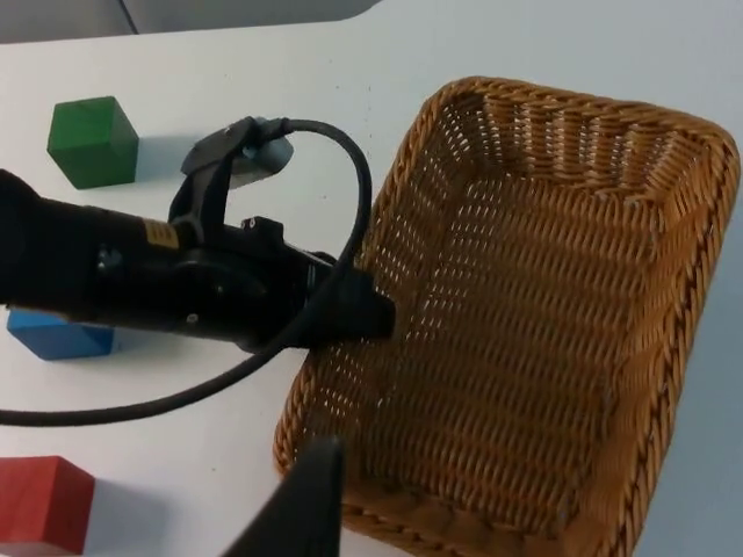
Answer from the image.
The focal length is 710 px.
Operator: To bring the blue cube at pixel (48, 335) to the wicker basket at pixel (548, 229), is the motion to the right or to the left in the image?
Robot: right
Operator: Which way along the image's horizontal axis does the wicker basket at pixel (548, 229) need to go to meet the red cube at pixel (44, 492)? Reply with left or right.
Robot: left
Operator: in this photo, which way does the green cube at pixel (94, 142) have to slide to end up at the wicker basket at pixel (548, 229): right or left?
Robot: right
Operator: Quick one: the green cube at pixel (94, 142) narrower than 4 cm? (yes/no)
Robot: no
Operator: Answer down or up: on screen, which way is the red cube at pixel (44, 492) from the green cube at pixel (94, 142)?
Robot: down
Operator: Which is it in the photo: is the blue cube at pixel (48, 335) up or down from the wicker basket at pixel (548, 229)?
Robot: down
